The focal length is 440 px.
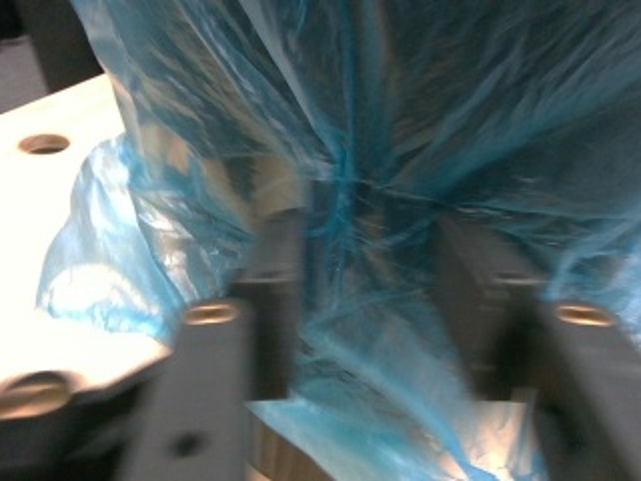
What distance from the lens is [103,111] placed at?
1.820 ft

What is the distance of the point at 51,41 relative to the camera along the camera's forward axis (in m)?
1.362

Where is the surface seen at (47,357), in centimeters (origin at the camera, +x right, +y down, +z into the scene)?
(-17.5, 7.5, 28.3)

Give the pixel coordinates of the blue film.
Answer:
[371, 201]

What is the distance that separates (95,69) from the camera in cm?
144.4

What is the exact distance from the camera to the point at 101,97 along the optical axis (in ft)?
1.914

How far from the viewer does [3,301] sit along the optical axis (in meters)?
0.312

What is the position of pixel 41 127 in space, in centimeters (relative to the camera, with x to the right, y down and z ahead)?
(-31.9, -12.9, 50.4)

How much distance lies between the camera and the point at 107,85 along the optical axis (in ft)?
2.018

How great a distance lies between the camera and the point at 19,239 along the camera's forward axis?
14.19 inches

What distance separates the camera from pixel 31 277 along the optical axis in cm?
33.2
